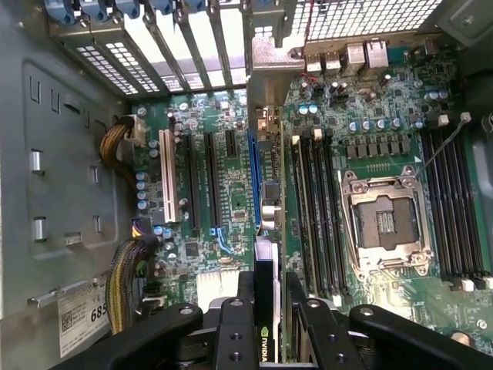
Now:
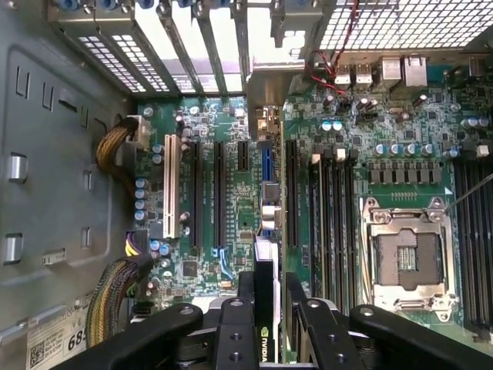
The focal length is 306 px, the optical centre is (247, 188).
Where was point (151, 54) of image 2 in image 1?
[141, 58]
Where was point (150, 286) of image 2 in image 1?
[157, 267]
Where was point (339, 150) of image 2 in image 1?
[316, 130]
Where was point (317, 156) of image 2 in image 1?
[296, 137]
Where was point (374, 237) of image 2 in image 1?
[355, 205]
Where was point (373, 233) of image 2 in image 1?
[353, 203]
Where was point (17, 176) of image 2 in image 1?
[38, 168]
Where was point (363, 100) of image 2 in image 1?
[334, 84]
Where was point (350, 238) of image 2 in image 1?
[334, 208]
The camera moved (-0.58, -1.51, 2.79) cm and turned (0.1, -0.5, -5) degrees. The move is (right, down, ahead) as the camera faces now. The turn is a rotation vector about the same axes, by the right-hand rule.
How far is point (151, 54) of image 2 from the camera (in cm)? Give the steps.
Match in image 1: (141, 58)
Lens distortion: small
Without the rotation = (141, 58) rotated by (-0.1, 0.5, 5) degrees = (156, 50)
Parallax in x = 156 - 151 = 5 px, too small to triangulate
Depth by eye ≈ 19.8 cm
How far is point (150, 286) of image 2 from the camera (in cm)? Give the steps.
Match in image 1: (157, 267)
Lens distortion: small
Without the rotation = (157, 267) rotated by (-0.1, 0.5, 5) degrees = (153, 259)
Parallax in y = 259 - 286 = -27 px
Pixels from centre = 259 - 188 = 71 px
Depth = (focal length × move down - pixels from centre × move ahead) / parallax = (306 × (-1.51) - 71 × 2.79) / (-27) = (-462.06 - 198.09) / (-27) = -660.15 / (-27) = 24.4 cm
